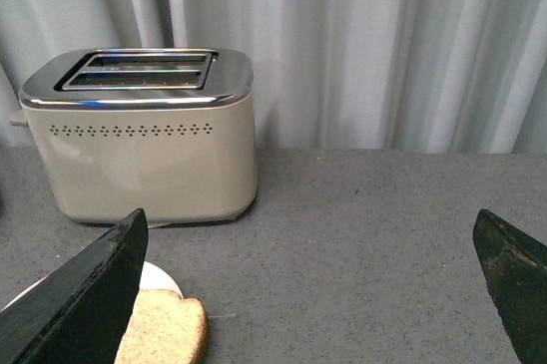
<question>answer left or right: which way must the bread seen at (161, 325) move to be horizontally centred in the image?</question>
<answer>Right.</answer>
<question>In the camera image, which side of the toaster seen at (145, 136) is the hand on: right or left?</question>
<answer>Right.</answer>
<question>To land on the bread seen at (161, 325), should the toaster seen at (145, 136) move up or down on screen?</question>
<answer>Down.</answer>
